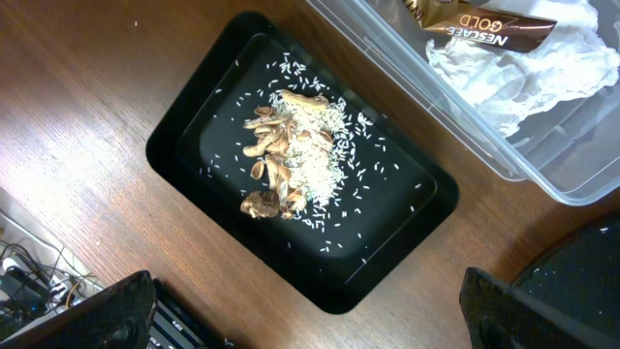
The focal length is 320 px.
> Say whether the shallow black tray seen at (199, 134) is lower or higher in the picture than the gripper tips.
The shallow black tray seen at (199, 134) is higher in the picture.
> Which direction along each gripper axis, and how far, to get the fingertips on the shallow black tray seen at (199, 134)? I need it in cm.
Using the gripper's own axes, the move from the fingertips to the shallow black tray seen at (199, 134) is 12.3 cm to the left, 4.0 cm down and 26.0 cm forward.
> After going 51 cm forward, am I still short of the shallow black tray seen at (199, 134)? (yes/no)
No.
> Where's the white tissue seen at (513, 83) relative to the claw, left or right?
Easy: right.
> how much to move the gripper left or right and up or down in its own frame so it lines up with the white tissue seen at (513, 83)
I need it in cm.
The in-plane displacement from the gripper axis to the white tissue seen at (513, 83) amounts to 18.6 cm to the right and 2.2 cm up.
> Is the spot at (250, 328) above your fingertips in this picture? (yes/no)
No.
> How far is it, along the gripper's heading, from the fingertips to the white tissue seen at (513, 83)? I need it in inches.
8.8 in forward.
